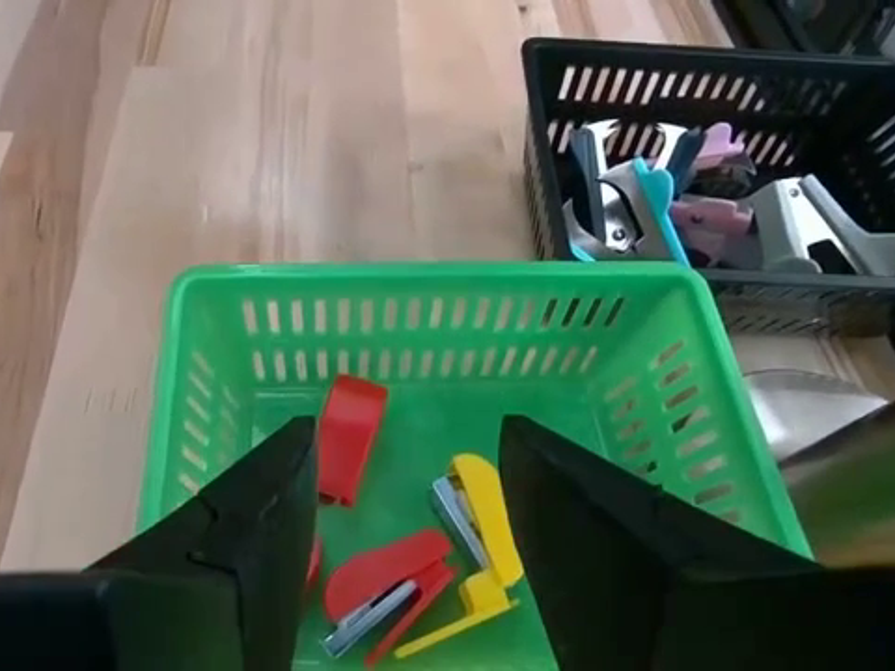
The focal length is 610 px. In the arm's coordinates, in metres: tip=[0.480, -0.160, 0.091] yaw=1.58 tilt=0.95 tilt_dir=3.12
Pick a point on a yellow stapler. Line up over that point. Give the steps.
Yellow stapler: pixel (483, 541)
Going straight down, the gripper lands at: (390, 547)
Gap right in the image ≈ 0.027 m
Gap up in the image ≈ 0.002 m
Image right, in the arm's axes = (cos(yaw), sin(yaw)) = (cos(1.58), sin(1.58)) = (-0.009, 1.000)
Image up, in the arm's axes = (-sin(yaw), cos(yaw)) = (-1.000, -0.009)
Move = gap right · image right + gap up · image up = 0.027 · (-0.009, 1.000) + 0.002 · (-1.000, -0.009) = (-0.002, 0.027) m
Target = tip + move = (0.480, -0.160) + (-0.002, 0.027) = (0.478, -0.133) m
Length of the move = √((-0.002)² + 0.027²) = 0.027 m
Lined up before the move (within 0.02 m)? 0.027 ≥ 0.02, so no
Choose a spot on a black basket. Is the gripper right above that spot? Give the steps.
Black basket: pixel (722, 168)
Going straight down, the gripper lands at: (390, 547)
Gap right in the image ≈ 0.142 m
Gap up in the image ≈ 0.153 m
Image right, in the arm's axes = (cos(yaw), sin(yaw)) = (cos(1.58), sin(1.58)) = (-0.009, 1.000)
Image up, in the arm's axes = (-sin(yaw), cos(yaw)) = (-1.000, -0.009)
Move = gap right · image right + gap up · image up = 0.142 · (-0.009, 1.000) + 0.153 · (-1.000, -0.009) = (-0.154, 0.141) m
Target = tip + move = (0.480, -0.160) + (-0.154, 0.141) = (0.326, -0.019) m
Length of the move = √((-0.154)² + 0.141²) = 0.209 m
Lined up (within 0.02 m)? 0.209 ≥ 0.02, so no
